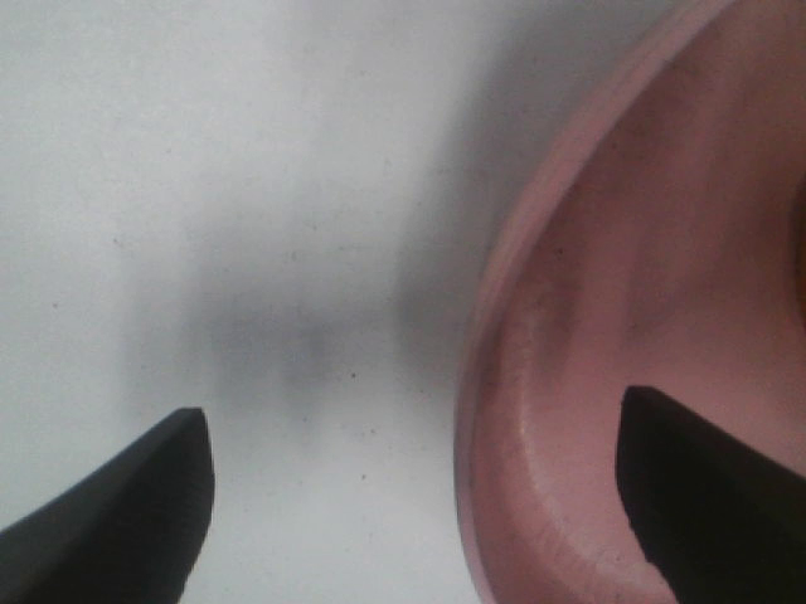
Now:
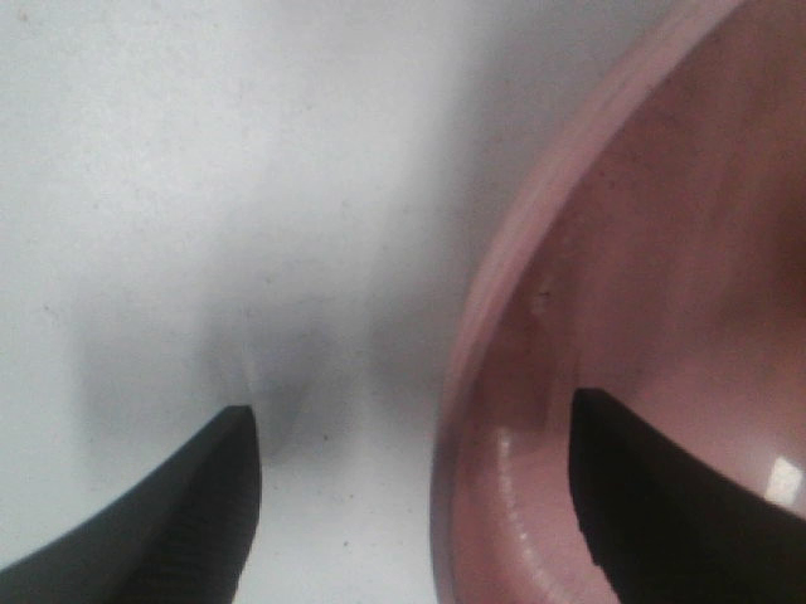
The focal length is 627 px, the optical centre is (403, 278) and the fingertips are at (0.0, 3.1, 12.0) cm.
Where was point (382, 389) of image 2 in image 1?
[405, 335]
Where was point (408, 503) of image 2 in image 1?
[424, 442]
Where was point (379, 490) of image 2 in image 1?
[398, 427]
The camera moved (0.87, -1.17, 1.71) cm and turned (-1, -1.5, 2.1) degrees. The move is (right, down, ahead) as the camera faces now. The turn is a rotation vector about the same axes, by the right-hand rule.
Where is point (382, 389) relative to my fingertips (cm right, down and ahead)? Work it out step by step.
Match in image 1: (405, 335)
Lens distortion: small
Corrected for the turn = (405, 335) rotated by (1, 1.5, -2.1) degrees = (423, 324)
Shift in y = 324 − 389 = -65 px
Pixels from centre = 324 − 278 = 46 px
Depth = (focal length × move down − pixels from centre × move ahead) / shift = (627 × (-1.17) − 46 × 1.71) / (-65) = (-733.59 − 78.66) / (-65) = -812.25 / (-65) = 12.5 cm
Right of the camera = (x − centre x) × depth / focal length = (382 − 403) × 12.5 / 627 = -0.4 cm
Down from the camera = (y − centre y) × depth / focal length = (389 − 278) × 12.5 / 627 = 2.2 cm
Offset = (right, down, depth) − fingertips = (-0.4, 2.2, 12.5) − (0.0, 3.1, 12.0) = (-0.4, -0.9, 0.5) cm
Between the fingers? maybe
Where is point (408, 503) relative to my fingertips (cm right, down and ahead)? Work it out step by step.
Match in image 1: (424, 442)
Lens distortion: small
Corrected for the turn = (424, 442) rotated by (1, 1.5, -2.1) degrees = (446, 429)
Shift in y = 429 − 503 = -74 px
Pixels from centre = 429 − 278 = 151 px
Depth = (focal length × move down − pixels from centre × move ahead) / shift = (627 × (-1.17) − 151 × 1.71) / (-74) = (-733.59 − 258.21) / (-74) = -991.8 / (-74) = 13.4 cm
Right of the camera = (x − centre x) × depth / focal length = (408 − 403) × 13.4 / 627 = 0.1 cm
Down from the camera = (y − centre y) × depth / focal length = (503 − 278) × 13.4 / 627 = 4.8 cm
Offset = (right, down, depth) − fingertips = (0.1, 4.8, 13.4) − (0.0, 3.1, 12.0) = (0.1, 1.7, 1.4) cm
Between the fingers? no
